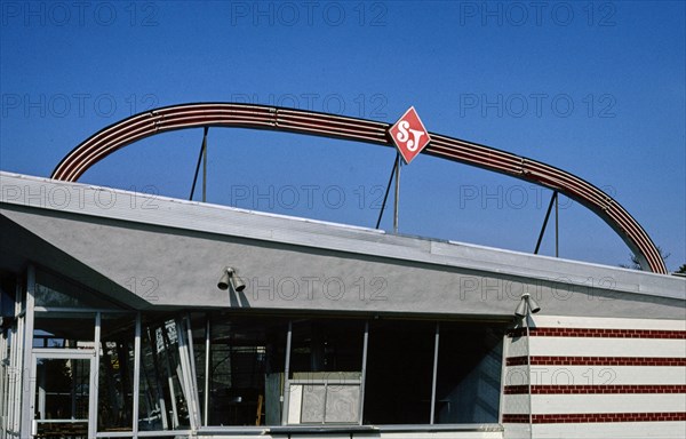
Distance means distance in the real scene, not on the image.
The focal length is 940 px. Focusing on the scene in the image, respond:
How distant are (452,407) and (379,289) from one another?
3.36 m

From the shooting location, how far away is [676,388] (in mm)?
21141

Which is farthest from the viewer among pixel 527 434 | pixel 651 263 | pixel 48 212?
pixel 651 263

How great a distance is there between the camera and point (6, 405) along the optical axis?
63.8 feet

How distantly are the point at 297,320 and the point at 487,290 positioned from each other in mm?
4022

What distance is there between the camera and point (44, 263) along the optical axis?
17.6 metres

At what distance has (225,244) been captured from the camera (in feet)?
57.5

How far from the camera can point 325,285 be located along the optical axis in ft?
60.7

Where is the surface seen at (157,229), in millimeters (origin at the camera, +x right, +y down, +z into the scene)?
(-3354, 175, 17031)

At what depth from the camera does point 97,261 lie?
1688 centimetres

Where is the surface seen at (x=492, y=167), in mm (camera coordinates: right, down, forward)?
(3830, -1335, 24219)

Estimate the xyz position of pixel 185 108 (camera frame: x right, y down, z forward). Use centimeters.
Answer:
(-344, -244, 2062)

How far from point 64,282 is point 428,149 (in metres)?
9.49

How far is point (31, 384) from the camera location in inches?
698

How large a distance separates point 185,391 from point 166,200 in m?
3.91

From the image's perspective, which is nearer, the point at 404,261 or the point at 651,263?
the point at 404,261

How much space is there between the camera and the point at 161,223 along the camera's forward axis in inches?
667

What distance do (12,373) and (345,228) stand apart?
7280 mm

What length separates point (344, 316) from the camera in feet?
63.2

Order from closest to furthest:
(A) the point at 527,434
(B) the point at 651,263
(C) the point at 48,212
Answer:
(C) the point at 48,212 < (A) the point at 527,434 < (B) the point at 651,263

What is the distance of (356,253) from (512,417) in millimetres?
5093

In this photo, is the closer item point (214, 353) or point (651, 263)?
point (214, 353)
